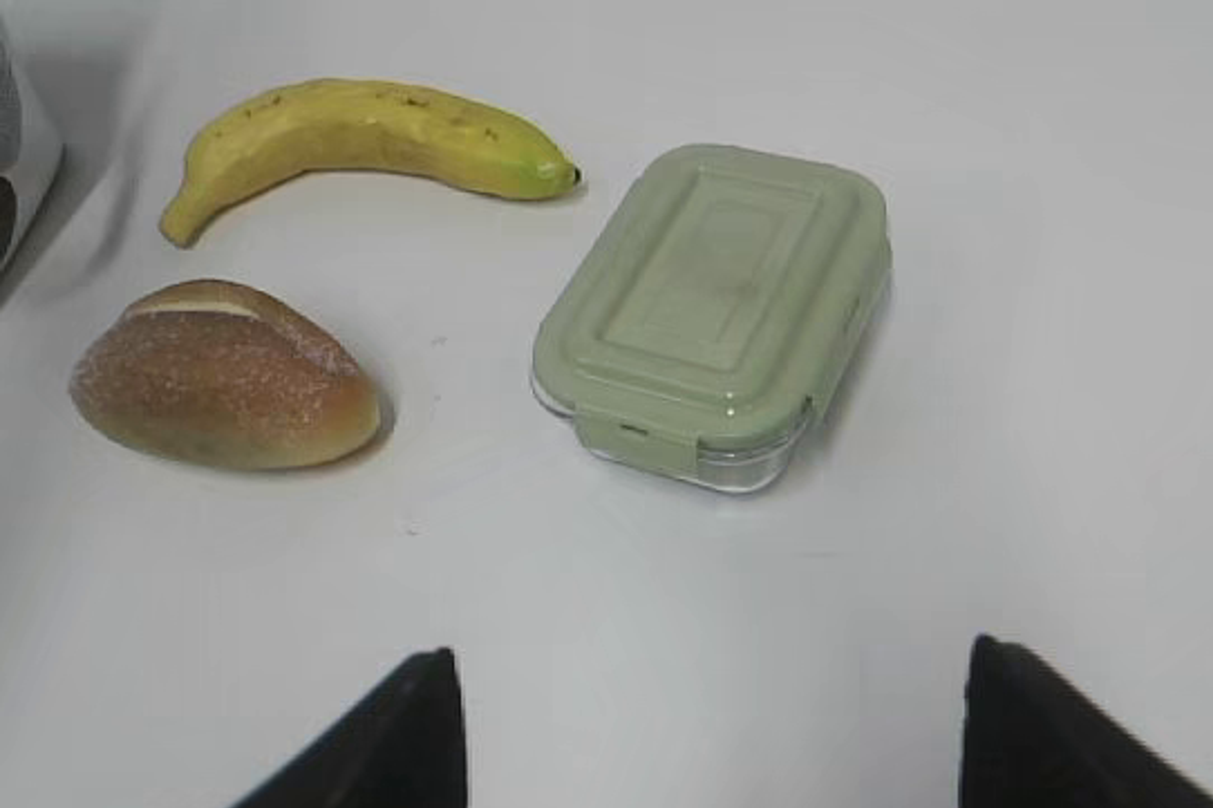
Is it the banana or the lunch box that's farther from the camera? Between the banana and the lunch box, the one lying at greater depth is the banana.
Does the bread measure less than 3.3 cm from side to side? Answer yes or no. no
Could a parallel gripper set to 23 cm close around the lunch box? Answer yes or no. yes
